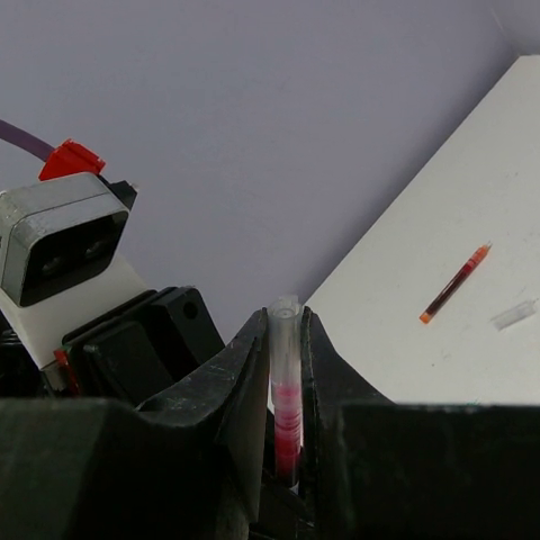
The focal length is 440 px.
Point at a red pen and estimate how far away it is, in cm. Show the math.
Position in the image: (480, 253)
Opposite edges: (422, 321), (488, 244)
Span in pixels = sqrt((488 - 422)^2 + (321 - 244)^2) = 101 px
Real span: about 11.9 cm
Depth = focal length * real span / span in pixels = 440 * 11.9 / 101 = 51.8 cm
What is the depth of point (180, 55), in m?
0.56
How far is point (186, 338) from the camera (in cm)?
19.2
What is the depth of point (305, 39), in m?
0.60
